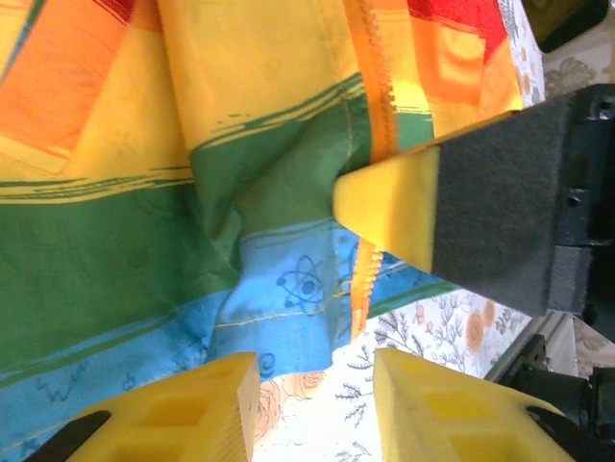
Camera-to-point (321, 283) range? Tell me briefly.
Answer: Approximately 5.0 in.
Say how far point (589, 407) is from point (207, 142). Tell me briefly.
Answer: 17.3 in or so.
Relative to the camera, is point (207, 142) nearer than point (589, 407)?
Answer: Yes.
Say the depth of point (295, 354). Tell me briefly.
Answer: It's roughly 5.0 in from the lens.
